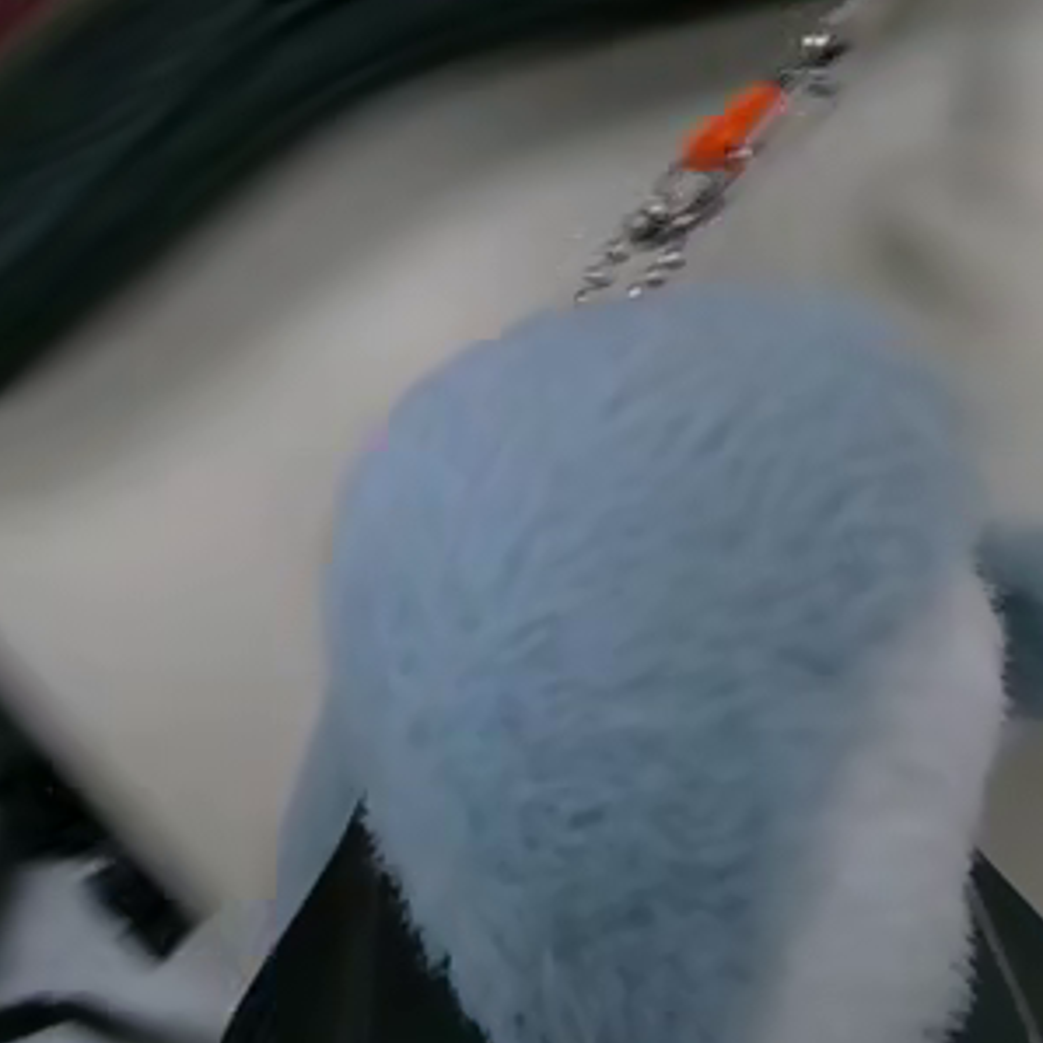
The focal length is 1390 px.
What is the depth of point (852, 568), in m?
0.07
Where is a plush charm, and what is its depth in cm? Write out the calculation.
Pixel: (673, 691)
Edge pixels: (330, 653), (967, 918)
Apparent size = sqrt((967 - 330)^2 + (918 - 653)^2) = 690 px
Real size: about 3.4 cm
Distance from the camera = focal length * real size / apparent size = 1390 * 3.4 / 690 = 6.8 cm
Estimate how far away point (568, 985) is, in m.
0.06
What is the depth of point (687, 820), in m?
0.06
